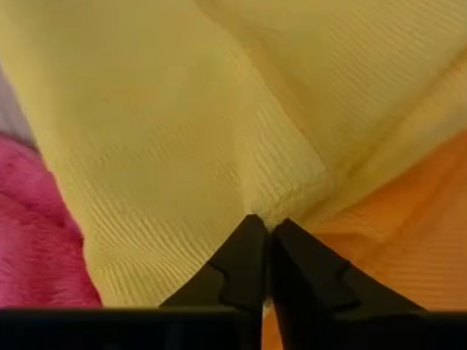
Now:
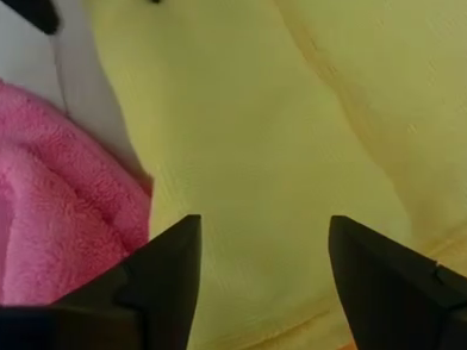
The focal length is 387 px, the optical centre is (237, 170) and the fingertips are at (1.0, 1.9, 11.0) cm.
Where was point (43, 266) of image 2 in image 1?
out of view
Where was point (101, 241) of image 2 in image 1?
[55, 244]
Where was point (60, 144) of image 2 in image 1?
[8, 166]
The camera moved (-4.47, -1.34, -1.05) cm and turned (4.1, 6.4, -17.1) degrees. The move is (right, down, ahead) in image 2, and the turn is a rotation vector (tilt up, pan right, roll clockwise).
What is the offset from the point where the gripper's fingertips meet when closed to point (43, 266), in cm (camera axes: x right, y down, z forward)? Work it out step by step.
Same point in image 1: out of view, so can't triangulate
Depth ≈ 13.8 cm
Right of the camera = (x - centre x) * depth / focal length = (43 - 237) * 13.8 / 387 = -6.9 cm
Down from the camera = (y - centre y) * depth / focal length = (266 - 170) * 13.8 / 387 = 3.4 cm
From the fingertips = (right, down, depth) - fingertips = (-6.9, 3.4, 13.8) - (1.0, 1.9, 11.0) = (-7.9, 1.5, 2.8) cm
Between the fingers? no
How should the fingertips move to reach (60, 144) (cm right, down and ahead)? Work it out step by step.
Same point in image 1: (8, 166)
Lens distortion: small
Without the rotation = (8, 166) rotated by (-4.1, -6.4, 17.1) degrees = (-45, 115)
Disparity in x = -45 - 60 = -105 px
Pixels from centre = -45 - 237 = -282 px
Depth = (focal length * move right - pixels from centre * move ahead) / disparity = (387 * (-4.47) - (-282) * (-1.05)) / (-105) = (-1729.89 - 296.1) / (-105) = -2025.99 / (-105) = 19.3 cm
Right of the camera = (x - centre x) * depth / focal length = (60 - 237) * 19.3 / 387 = -8.8 cm
Down from the camera = (y - centre y) * depth / focal length = (144 - 170) * 19.3 / 387 = -1.3 cm
From the fingertips = (right, down, depth) - fingertips = (-8.8, -1.3, 19.3) - (1.0, 1.9, 11.0) = (-9.8, -3.2, 8.3) cm
Between the fingers? no
